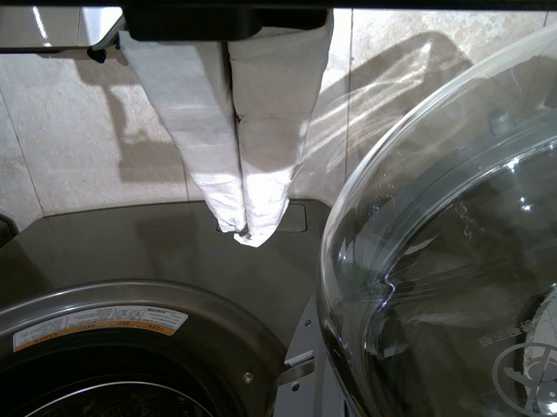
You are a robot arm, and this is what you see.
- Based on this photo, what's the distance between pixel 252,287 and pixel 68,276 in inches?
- Straight-line distance, pixel 252,287 to pixel 68,276: 11.7 inches.
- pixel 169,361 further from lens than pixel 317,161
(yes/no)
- no
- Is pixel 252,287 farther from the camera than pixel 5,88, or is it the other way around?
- As for pixel 252,287 and pixel 5,88, the farther away is pixel 5,88.
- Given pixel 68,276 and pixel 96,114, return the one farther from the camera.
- Of pixel 68,276 and pixel 96,114, the more distant from the viewpoint is pixel 96,114.
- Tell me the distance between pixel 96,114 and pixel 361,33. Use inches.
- The straight-line distance between pixel 96,114 and pixel 361,33 is 20.5 inches.
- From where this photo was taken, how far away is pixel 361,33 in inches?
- The depth of pixel 361,33 is 25.7 inches.
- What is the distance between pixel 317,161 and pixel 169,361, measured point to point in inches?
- The actual distance between pixel 317,161 and pixel 169,361 is close to 18.0 inches.
